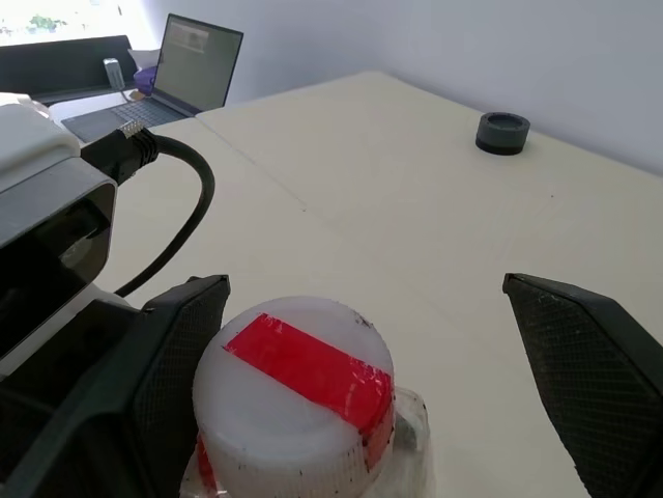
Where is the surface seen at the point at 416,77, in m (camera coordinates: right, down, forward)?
(0.168, -0.317, 0.751)

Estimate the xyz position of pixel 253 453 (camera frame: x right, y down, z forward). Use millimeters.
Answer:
(-12, 33, 66)

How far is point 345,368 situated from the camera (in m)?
0.078

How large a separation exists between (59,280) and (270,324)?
59 mm

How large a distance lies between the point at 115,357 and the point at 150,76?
117.4 centimetres

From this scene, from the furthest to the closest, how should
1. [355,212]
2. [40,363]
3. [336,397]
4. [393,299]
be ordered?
[355,212] > [393,299] > [40,363] > [336,397]

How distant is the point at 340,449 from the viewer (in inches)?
2.65

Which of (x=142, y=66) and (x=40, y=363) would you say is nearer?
(x=40, y=363)

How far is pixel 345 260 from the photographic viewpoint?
1.232ft

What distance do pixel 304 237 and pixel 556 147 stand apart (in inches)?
15.51

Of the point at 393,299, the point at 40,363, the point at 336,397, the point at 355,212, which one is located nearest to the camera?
the point at 336,397

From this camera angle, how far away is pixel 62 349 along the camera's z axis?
0.365 feet

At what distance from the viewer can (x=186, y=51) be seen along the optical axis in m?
0.966

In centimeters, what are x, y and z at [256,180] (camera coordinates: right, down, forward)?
(-8.3, -8.2, 48.6)

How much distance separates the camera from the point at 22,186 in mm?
80

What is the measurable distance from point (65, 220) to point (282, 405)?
0.202 ft

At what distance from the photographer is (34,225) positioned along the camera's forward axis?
7.8cm

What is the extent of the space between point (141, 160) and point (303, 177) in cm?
37.2

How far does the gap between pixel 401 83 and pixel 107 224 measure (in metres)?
0.745

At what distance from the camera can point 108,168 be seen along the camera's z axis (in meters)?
0.115

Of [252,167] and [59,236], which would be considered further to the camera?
[252,167]

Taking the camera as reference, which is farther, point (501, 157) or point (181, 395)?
point (501, 157)

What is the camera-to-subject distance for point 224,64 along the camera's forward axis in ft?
2.957
